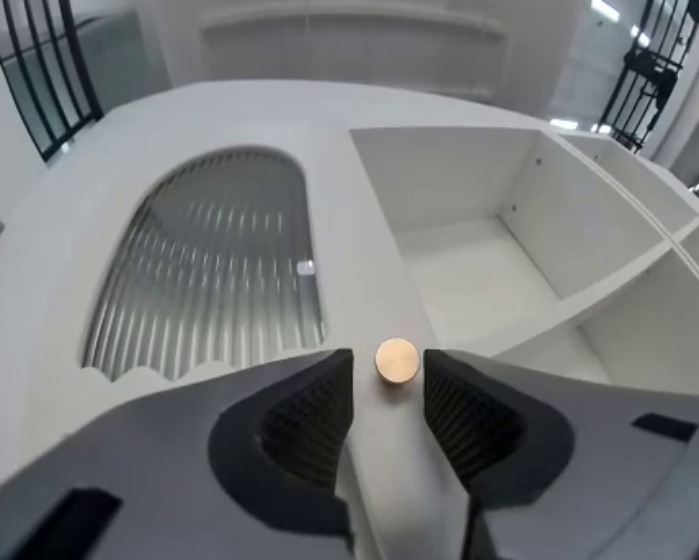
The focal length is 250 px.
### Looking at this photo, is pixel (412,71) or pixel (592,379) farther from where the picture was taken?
Seen from the camera, of pixel (412,71) and pixel (592,379) the further one is pixel (412,71).

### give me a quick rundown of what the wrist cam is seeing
The two gripper fingers are at the bottom of the view, on either side of a small round knob on a white piece of furniture. To the left is an arched panel of ribbed, see-through material, and to the right are open, empty white compartments. Black metal bars show in the upper corners.

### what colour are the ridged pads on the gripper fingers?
The ridged pads are black.

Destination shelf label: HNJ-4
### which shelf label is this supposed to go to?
It should go to shelf label HNJ-4.

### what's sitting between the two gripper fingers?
A small round knob is between the two gripper fingers.

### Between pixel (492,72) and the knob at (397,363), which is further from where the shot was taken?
Between pixel (492,72) and the knob at (397,363), the one that lies farther from the camera is pixel (492,72).

